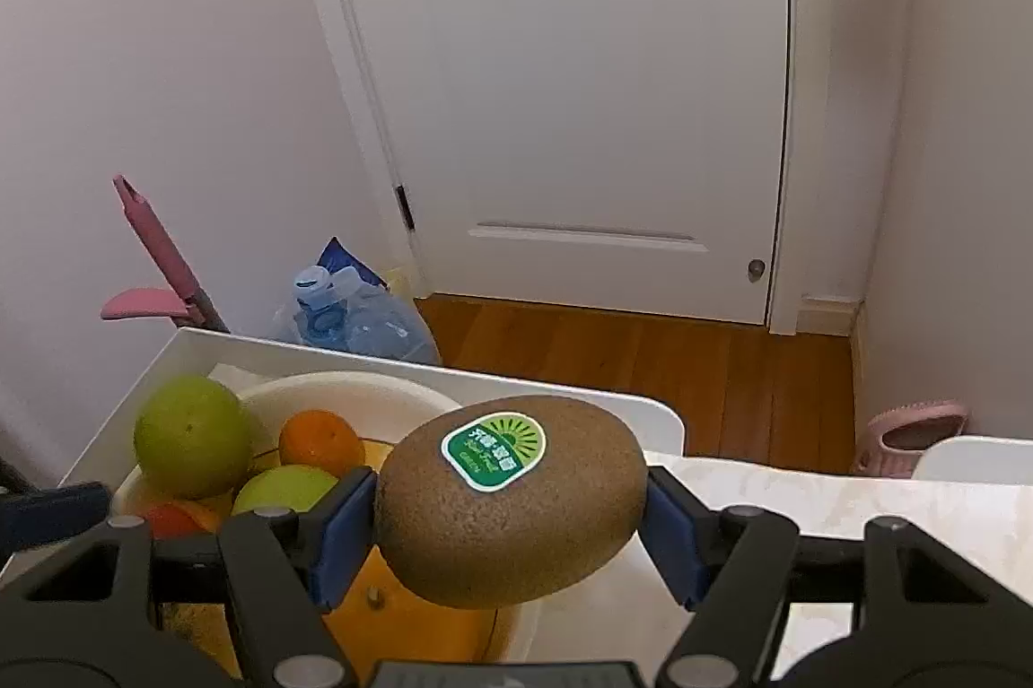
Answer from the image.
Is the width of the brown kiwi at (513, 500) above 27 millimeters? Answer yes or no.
Yes.
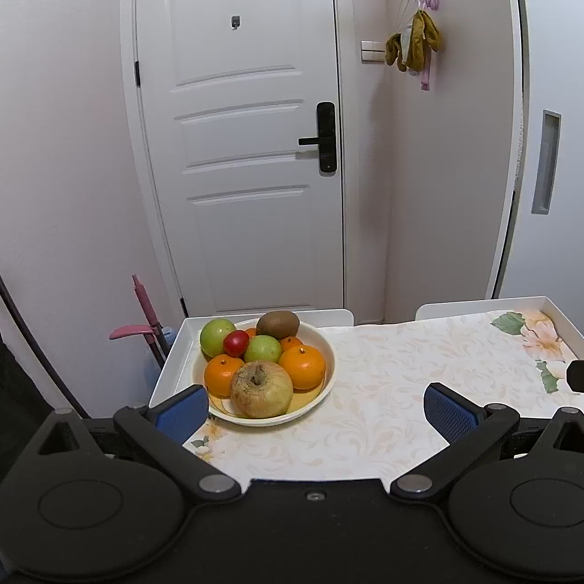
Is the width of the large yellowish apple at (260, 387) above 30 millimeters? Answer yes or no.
Yes.
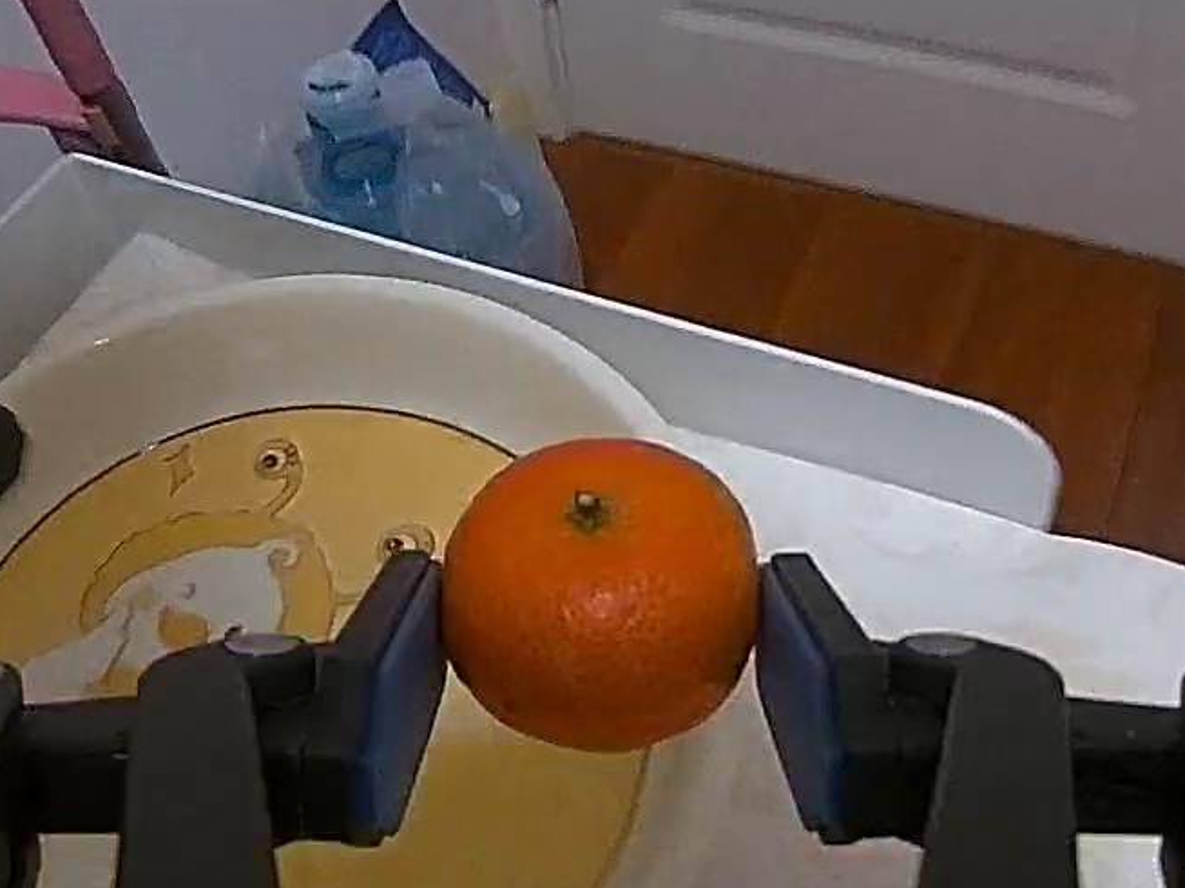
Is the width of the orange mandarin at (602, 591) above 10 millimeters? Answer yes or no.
Yes.
